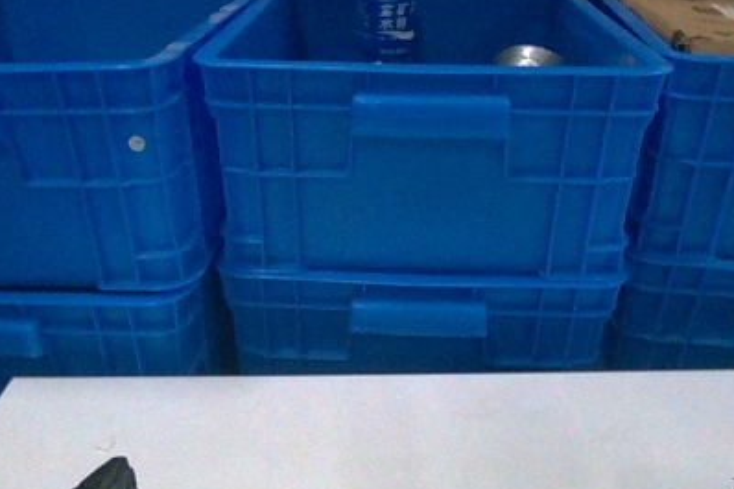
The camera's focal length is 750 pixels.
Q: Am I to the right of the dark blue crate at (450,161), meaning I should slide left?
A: No
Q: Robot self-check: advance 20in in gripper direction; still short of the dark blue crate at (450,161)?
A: No
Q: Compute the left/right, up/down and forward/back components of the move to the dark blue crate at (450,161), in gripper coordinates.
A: Right: 1.6in, down: 4.3in and forward: 16.3in
